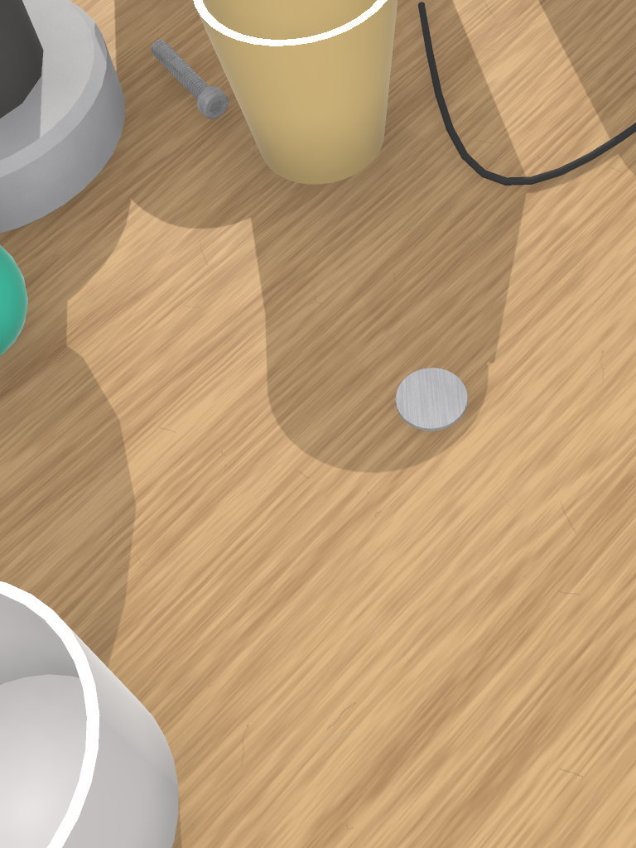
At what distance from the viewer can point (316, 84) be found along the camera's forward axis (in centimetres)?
36.7

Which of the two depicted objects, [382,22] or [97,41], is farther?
[97,41]

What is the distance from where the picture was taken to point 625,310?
37.3 centimetres

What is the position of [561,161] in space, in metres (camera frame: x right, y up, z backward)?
(0.095, 0.102, -0.412)

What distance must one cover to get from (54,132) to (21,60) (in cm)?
3.1

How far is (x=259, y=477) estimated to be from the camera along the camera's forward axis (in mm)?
357

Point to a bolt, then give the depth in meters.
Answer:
[191, 81], 0.447 meters

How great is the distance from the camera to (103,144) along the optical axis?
16.94 inches

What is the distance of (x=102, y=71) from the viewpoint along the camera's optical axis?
424 mm

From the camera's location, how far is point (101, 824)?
245 millimetres

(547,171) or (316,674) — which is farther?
(547,171)

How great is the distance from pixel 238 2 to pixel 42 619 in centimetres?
25.2

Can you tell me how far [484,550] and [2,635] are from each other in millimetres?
148

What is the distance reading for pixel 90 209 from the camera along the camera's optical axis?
430 millimetres

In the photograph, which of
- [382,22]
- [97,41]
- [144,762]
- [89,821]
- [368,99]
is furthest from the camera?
[97,41]

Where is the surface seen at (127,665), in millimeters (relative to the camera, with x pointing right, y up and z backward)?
(-59, -75, -329)

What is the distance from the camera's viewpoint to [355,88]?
0.377 meters

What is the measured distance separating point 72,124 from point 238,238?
7.8 centimetres
